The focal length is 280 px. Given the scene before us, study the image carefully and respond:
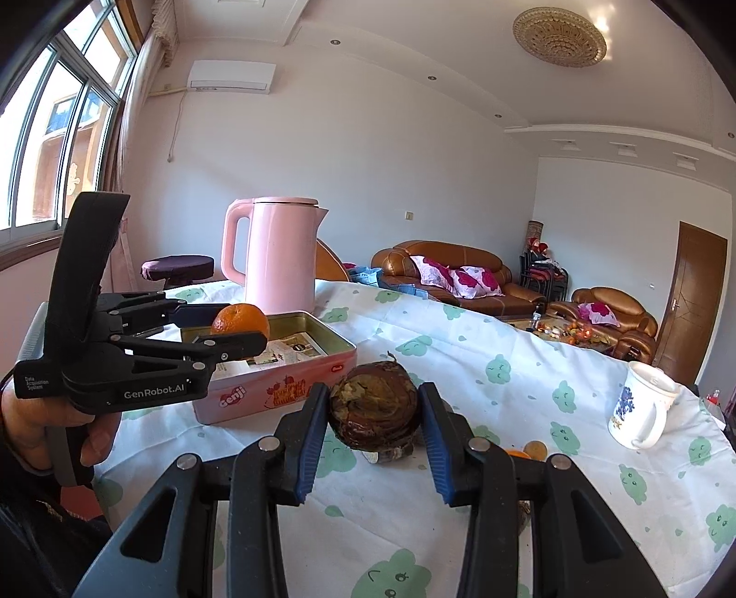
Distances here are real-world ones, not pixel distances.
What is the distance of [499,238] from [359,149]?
2416 millimetres

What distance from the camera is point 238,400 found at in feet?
0.80

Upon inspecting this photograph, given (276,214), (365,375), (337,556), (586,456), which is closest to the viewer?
(365,375)

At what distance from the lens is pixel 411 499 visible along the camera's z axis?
0.19m

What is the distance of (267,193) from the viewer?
2.25m

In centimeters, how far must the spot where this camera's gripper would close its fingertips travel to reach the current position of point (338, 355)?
18.8

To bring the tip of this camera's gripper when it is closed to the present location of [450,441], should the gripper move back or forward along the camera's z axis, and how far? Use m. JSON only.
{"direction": "back", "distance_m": 0.052}

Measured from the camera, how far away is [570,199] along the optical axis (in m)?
3.33

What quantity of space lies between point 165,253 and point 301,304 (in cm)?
229.6

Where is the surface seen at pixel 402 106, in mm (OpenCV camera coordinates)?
(348, -2337, 2496)

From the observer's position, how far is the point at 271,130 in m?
2.04

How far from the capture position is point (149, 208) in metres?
1.75

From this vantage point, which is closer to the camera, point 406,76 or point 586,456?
point 586,456

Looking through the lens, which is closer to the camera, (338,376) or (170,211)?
(338,376)

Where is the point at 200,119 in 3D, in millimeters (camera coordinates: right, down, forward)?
(-1503, -1737, 1688)

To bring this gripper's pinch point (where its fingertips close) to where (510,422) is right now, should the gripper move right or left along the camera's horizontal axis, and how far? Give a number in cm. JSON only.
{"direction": "right", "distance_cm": 16.4}

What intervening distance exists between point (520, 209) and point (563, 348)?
4.35 metres

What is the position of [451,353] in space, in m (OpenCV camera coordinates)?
(0.131, 0.059, 0.449)

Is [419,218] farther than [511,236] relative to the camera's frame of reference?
No

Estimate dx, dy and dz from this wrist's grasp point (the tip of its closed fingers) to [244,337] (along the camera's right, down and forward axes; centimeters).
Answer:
(-8.6, -2.3, 4.5)

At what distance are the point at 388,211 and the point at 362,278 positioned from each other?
1.59m

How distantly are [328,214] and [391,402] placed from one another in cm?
271.8

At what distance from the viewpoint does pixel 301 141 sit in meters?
2.21

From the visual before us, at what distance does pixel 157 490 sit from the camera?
47mm

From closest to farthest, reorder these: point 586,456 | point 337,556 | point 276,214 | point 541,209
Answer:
point 337,556, point 586,456, point 276,214, point 541,209

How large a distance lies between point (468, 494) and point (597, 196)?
15.602 feet

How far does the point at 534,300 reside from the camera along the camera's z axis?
305.8 cm
